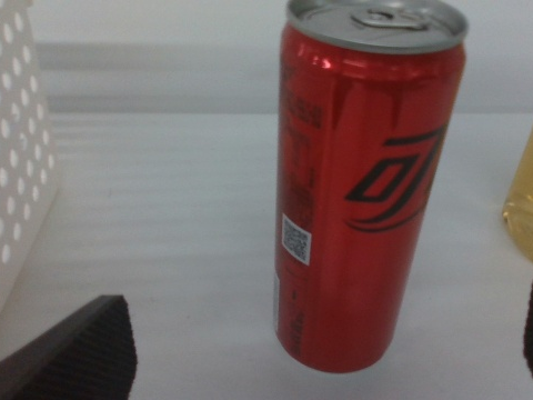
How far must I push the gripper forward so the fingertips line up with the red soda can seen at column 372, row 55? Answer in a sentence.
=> Ignoring sideways offset, the red soda can seen at column 372, row 55 is ahead of the fingertips along the approach axis by 4.1 cm.
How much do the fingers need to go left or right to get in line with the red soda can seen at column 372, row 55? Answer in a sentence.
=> The TCP must translate sideways to align with the red soda can seen at column 372, row 55, by 1.3 cm to the right.
